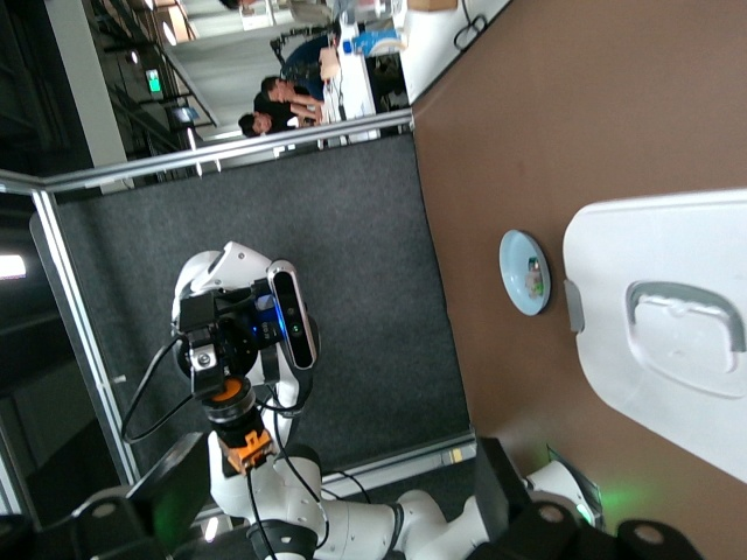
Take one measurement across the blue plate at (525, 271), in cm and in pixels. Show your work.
True span ~ 18.1 cm
Edge pixels: (514, 230), (535, 314)
Apparent span = sqrt((535 - 514)**2 + (314 - 230)**2) = 87 px
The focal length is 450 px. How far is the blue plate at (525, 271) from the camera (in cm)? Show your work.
Distance from the camera = focal length * true span / apparent span = 450 * 18.1 / 87 = 93.6 cm
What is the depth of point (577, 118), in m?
0.69
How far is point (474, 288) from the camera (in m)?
1.30
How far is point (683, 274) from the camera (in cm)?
37.5
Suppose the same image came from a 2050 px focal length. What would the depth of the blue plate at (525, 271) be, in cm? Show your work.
Distance from the camera = focal length * true span / apparent span = 2050 * 18.1 / 87 = 426.5 cm
